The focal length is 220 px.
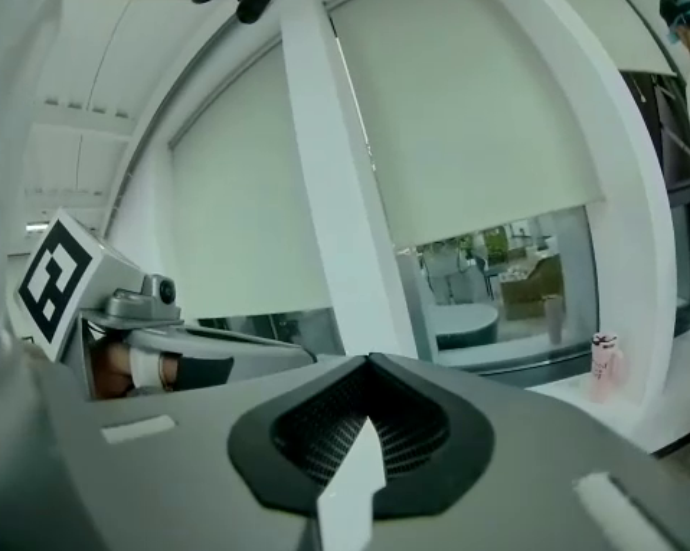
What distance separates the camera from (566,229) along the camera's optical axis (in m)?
0.615

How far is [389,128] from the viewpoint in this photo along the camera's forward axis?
702 mm

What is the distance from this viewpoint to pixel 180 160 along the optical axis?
1.545m

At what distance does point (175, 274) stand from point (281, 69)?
1.803 m

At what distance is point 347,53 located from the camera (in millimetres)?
710

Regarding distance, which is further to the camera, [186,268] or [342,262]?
[186,268]

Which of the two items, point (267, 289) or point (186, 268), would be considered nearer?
point (267, 289)

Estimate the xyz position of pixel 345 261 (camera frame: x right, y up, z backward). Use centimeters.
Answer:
(-0.1, 4.8, -73.1)

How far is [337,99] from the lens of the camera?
0.678m

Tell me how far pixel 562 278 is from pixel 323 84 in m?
1.304

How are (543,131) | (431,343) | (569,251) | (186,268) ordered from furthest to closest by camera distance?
(186,268)
(431,343)
(569,251)
(543,131)

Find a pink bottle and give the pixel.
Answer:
(605, 358)

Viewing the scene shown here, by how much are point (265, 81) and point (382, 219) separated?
1147mm

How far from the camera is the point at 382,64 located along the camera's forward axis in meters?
0.654

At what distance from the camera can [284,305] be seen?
110.6 centimetres

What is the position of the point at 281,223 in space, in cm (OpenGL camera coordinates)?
(-31.2, 24.9, -102.9)

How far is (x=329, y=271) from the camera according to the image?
0.762 meters

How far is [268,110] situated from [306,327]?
1.322m
